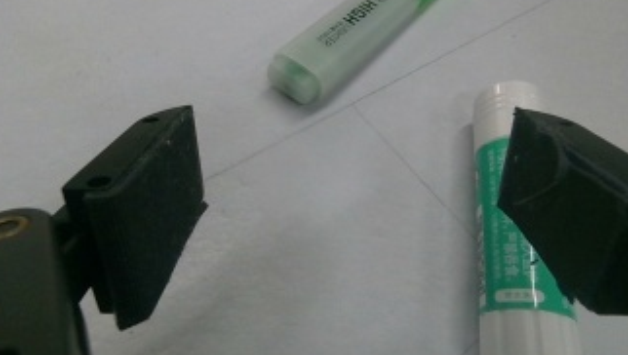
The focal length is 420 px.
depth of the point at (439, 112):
0.17 meters
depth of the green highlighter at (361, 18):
0.17 meters
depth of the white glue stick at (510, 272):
0.12 meters
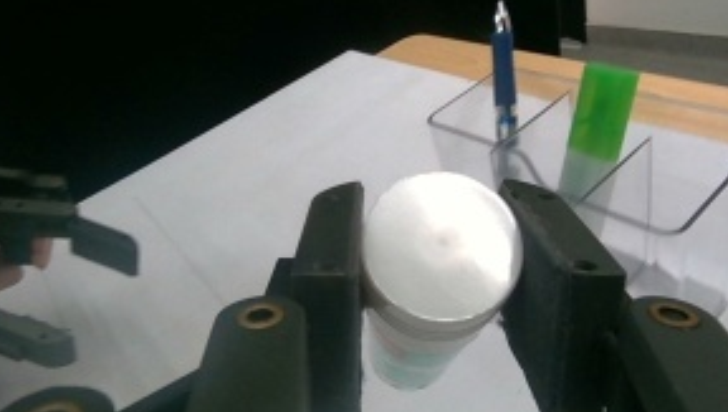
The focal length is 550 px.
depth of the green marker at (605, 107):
0.24 meters
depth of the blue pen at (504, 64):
0.28 meters
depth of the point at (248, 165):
0.50 meters
